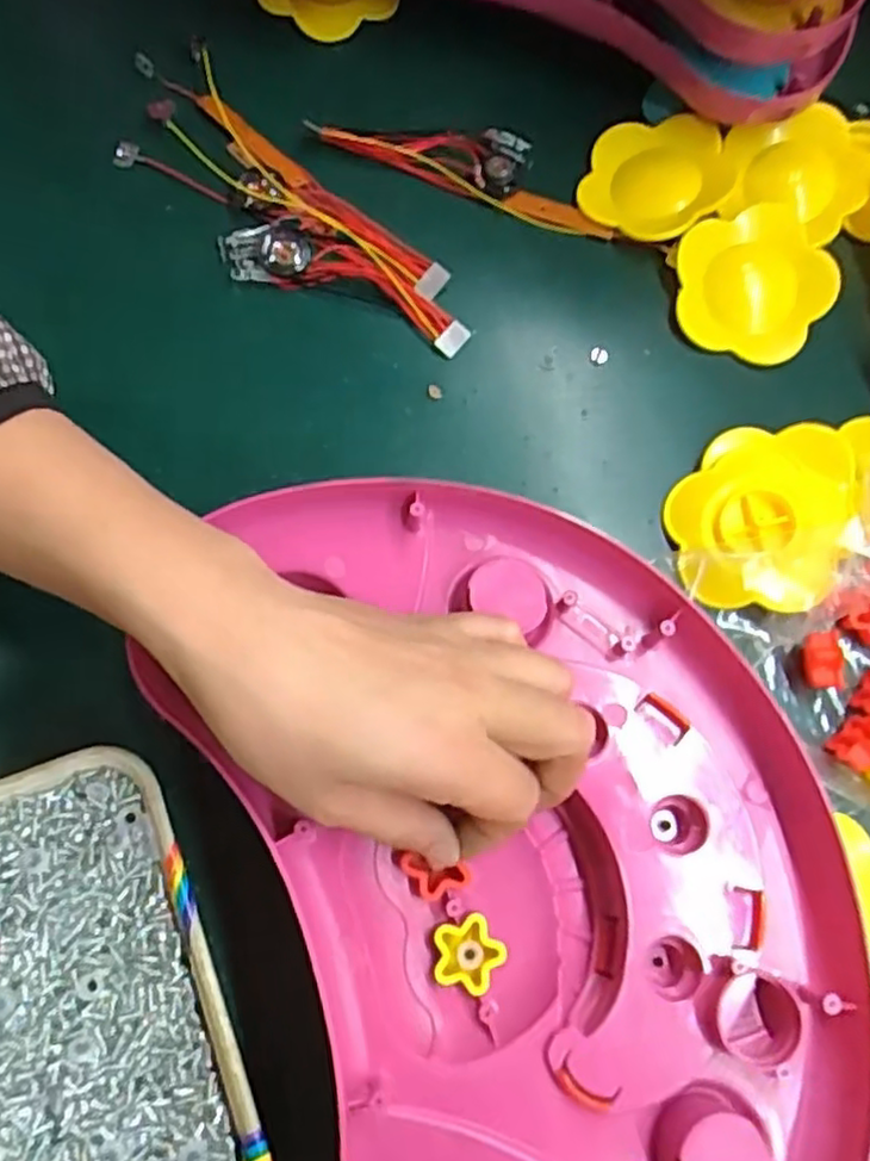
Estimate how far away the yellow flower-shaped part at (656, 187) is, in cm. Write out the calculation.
Endpoints: (580, 181), (736, 181)
Physical span ≈ 8.4 cm
Span in the image = 736 − 580 = 156 px
Focal length ≈ 800 px
Depth = focal length × physical span / span in the image = 800 × 8.4 / 156 = 43.1 cm
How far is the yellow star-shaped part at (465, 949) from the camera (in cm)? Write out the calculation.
Endpoints: (474, 911), (473, 998)
Physical span ≈ 3.2 cm
Span in the image = √((474 − 473)² + (998 − 911)²) = 87 px
Depth = focal length × physical span / span in the image = 800 × 3.2 / 87 = 29.4 cm
